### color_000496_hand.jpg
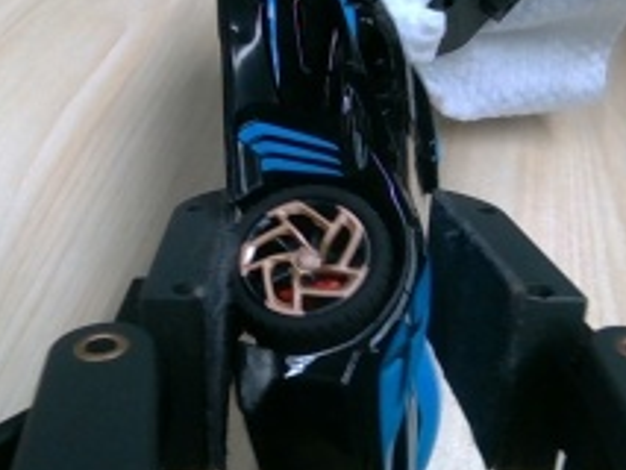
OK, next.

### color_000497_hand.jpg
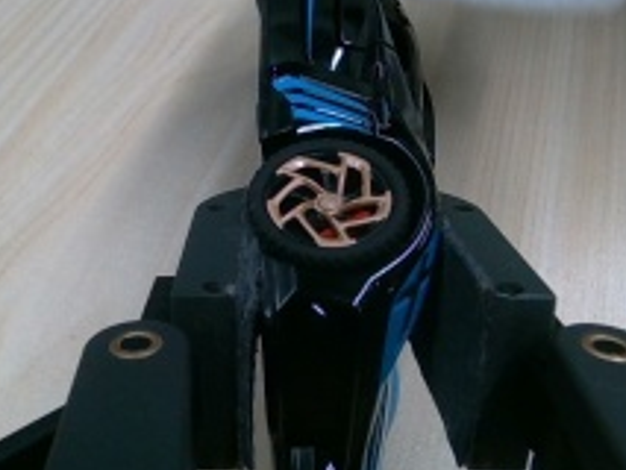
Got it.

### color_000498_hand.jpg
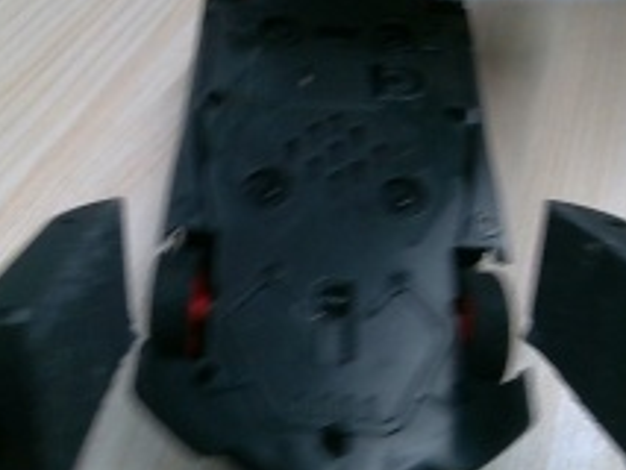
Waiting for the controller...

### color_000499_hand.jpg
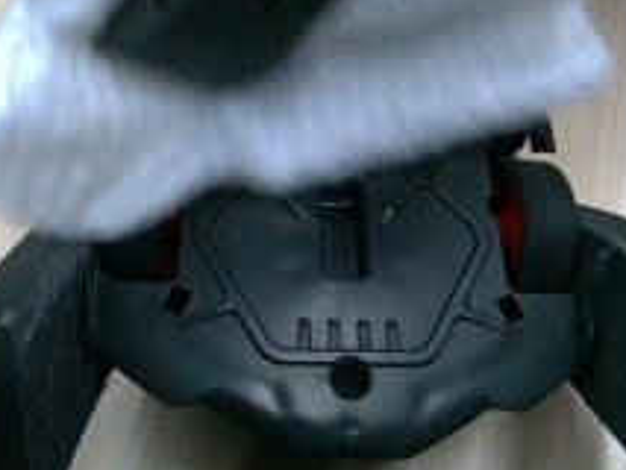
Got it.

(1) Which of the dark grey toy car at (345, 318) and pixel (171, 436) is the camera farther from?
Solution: pixel (171, 436)
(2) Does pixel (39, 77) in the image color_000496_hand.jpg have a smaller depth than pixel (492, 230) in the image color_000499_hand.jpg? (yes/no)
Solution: no
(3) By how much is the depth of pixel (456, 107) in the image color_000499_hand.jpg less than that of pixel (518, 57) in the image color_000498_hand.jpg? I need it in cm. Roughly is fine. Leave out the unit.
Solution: 11
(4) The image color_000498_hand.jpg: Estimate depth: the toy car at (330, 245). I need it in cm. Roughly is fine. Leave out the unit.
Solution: 10
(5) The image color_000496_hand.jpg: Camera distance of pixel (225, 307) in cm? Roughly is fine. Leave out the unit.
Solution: 8
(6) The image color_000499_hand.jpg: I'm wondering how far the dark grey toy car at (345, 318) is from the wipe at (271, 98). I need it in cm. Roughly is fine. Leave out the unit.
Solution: 3
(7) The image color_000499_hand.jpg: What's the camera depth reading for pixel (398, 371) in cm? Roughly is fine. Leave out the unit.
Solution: 7
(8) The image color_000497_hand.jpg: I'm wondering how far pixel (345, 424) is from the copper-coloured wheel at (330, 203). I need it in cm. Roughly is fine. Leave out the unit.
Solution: 3
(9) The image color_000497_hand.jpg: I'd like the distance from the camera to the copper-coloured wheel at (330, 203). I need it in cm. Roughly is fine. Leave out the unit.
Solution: 8
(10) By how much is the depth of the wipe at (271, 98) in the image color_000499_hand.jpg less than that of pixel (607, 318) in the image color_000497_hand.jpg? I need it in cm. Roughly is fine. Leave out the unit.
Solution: 7
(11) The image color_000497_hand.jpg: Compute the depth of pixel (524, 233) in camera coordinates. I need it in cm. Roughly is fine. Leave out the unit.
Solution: 16
